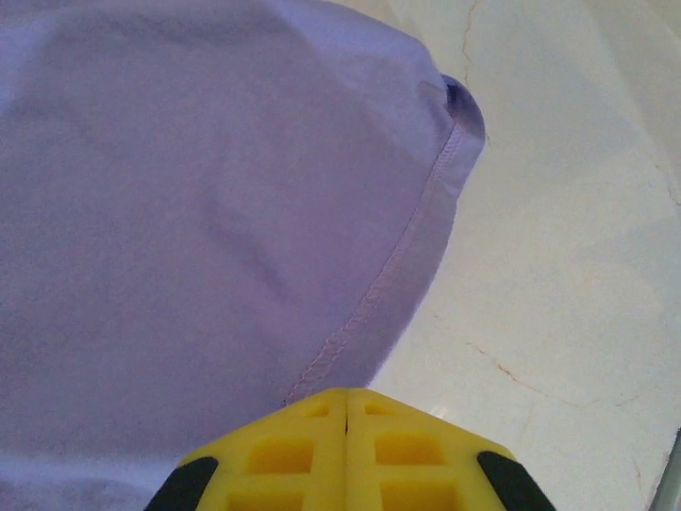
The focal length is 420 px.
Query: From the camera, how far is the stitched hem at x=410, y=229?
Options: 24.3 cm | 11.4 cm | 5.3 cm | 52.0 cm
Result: 24.3 cm
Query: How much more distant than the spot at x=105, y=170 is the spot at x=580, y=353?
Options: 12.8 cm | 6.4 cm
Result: 6.4 cm
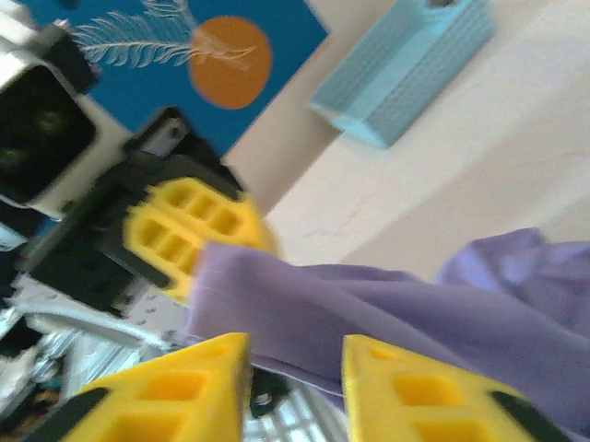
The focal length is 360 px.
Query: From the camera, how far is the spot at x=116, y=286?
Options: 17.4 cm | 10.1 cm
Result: 17.4 cm
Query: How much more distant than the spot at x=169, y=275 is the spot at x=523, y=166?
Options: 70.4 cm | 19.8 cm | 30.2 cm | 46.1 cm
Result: 30.2 cm
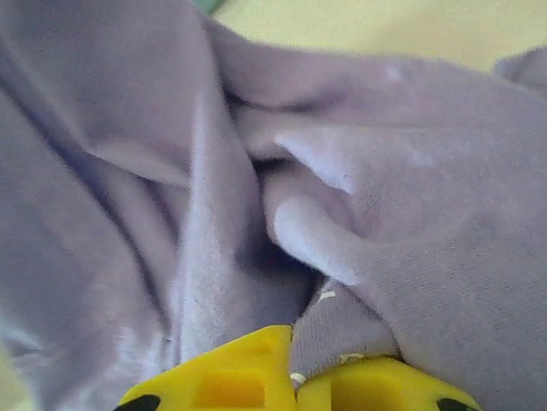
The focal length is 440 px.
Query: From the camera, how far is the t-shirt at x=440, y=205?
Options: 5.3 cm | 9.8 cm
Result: 9.8 cm
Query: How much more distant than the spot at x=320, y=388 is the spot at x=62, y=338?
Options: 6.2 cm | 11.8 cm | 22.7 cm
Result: 11.8 cm
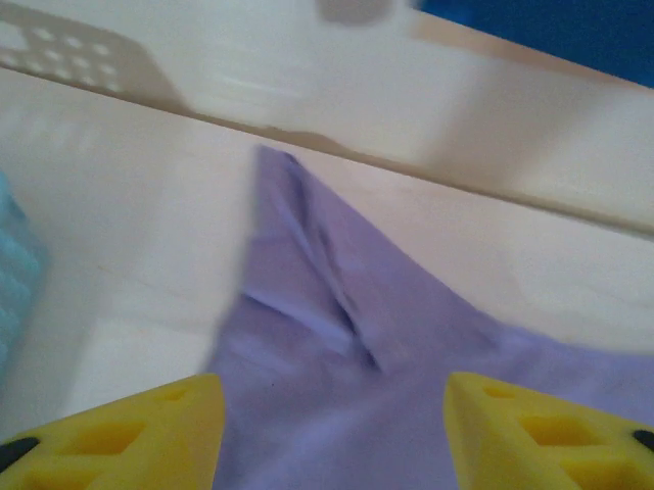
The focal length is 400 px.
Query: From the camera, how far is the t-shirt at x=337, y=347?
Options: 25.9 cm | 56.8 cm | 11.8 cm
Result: 25.9 cm
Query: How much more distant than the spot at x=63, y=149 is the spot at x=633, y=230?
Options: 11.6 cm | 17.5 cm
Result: 11.6 cm
